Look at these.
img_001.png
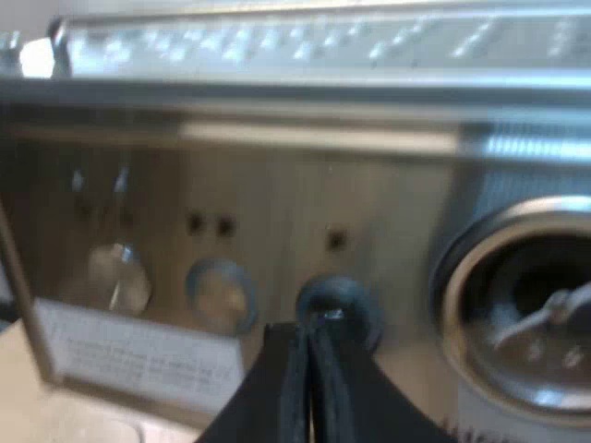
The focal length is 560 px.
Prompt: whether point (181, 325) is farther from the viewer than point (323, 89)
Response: yes

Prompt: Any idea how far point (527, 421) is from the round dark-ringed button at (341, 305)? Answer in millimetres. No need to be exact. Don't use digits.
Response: forty-five millimetres

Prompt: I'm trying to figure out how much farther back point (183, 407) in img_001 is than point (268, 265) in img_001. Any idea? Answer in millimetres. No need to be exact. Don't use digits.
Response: thirty-four millimetres

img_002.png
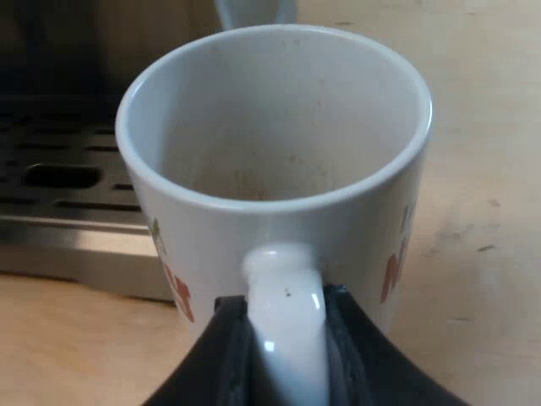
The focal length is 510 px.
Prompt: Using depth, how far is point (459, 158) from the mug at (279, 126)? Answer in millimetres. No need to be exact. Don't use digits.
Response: two hundred twenty-four millimetres

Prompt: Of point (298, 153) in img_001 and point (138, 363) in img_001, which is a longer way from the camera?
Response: point (138, 363) in img_001

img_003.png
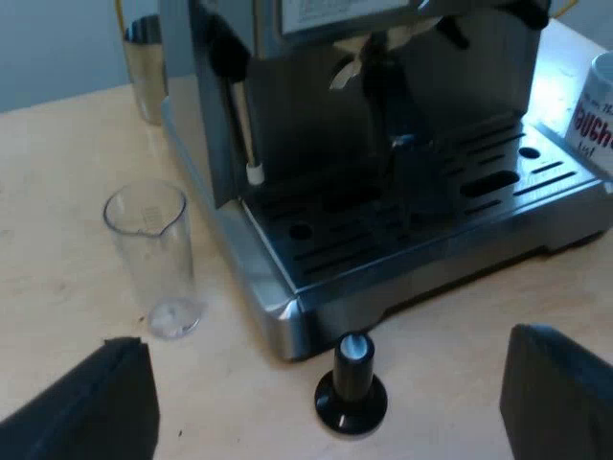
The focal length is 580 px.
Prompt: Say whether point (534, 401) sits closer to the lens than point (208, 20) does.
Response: yes

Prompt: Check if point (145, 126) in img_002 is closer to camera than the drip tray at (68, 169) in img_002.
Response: yes

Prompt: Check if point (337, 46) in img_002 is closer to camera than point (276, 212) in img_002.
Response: no

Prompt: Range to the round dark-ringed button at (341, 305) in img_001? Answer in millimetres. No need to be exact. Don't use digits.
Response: one hundred twenty-three millimetres

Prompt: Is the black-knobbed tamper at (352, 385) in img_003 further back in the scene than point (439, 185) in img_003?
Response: yes

